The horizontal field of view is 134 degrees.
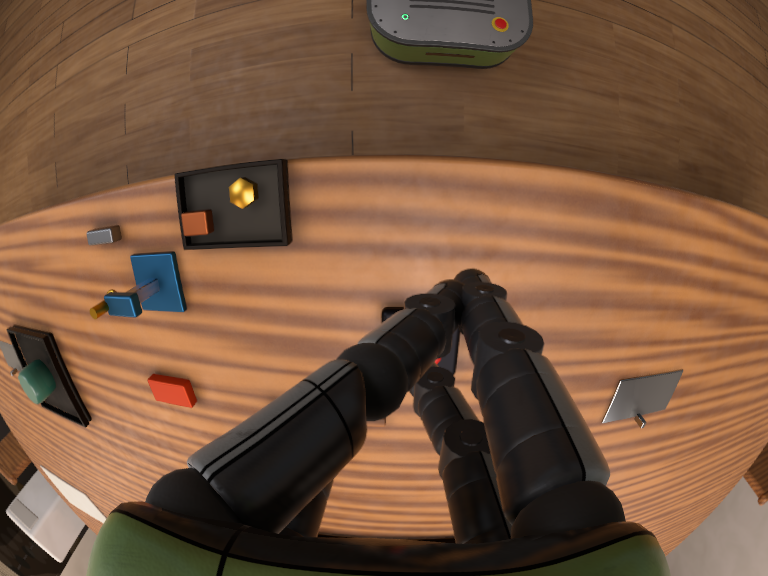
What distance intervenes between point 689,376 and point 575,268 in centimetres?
42.6

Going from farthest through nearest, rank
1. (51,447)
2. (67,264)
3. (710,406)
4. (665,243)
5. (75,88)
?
(75,88) > (51,447) > (710,406) > (67,264) > (665,243)

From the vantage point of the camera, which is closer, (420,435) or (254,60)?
(420,435)

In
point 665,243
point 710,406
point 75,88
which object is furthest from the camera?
point 75,88

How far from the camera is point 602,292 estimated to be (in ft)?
1.27

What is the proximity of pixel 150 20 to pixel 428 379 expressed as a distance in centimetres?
167.6

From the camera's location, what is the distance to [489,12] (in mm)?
625

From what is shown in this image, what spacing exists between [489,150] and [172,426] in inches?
46.32

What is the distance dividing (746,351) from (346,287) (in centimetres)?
91.7

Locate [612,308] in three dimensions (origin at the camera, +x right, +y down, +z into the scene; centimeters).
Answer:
(33.2, 3.0, 39.6)

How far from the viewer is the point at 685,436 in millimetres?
511

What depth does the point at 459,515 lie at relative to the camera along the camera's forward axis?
7.1cm

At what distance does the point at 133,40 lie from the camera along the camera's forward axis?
824mm

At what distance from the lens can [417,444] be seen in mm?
497

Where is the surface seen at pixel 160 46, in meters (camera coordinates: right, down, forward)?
(-0.906, -0.978, 0.851)

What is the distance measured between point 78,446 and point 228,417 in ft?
2.59

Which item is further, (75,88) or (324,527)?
(75,88)

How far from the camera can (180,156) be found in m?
1.03

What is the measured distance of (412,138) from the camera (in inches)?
39.30

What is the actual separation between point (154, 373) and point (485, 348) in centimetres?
60.9

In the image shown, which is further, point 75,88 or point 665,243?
point 75,88

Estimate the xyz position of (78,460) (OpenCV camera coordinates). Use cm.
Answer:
(-109.0, 61.5, 68.7)

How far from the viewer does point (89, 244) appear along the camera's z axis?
36.7 cm
